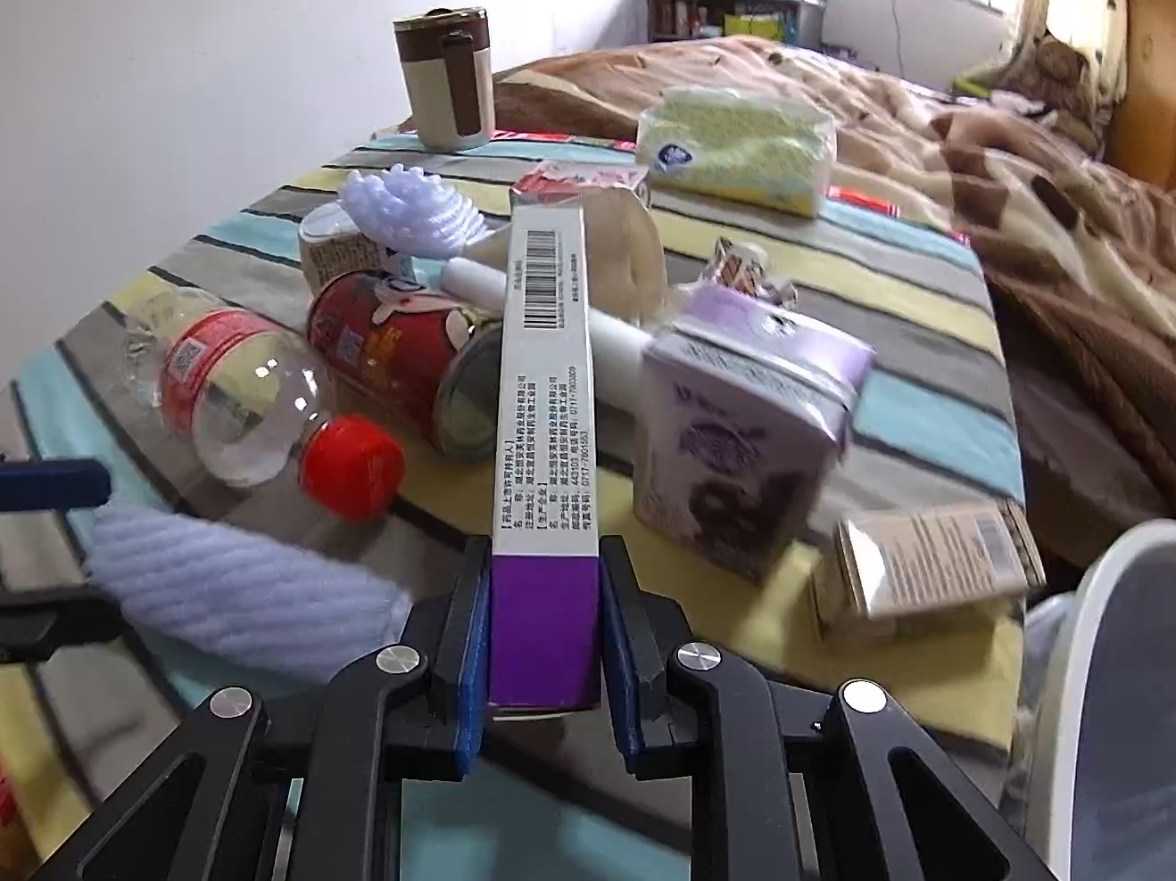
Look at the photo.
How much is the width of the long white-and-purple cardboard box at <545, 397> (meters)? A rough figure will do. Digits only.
0.02
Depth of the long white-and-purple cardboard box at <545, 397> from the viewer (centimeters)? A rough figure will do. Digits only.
12
